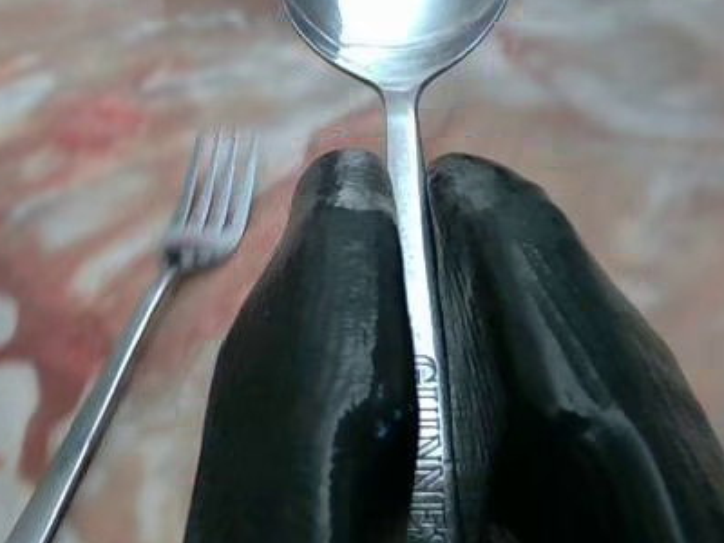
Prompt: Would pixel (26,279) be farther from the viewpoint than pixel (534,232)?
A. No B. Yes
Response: B.

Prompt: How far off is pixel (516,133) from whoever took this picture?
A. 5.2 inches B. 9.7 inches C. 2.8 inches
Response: B.

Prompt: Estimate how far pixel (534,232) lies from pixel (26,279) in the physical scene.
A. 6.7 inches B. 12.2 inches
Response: A.

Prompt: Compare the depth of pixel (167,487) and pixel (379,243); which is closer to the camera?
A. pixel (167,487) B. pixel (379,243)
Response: B.

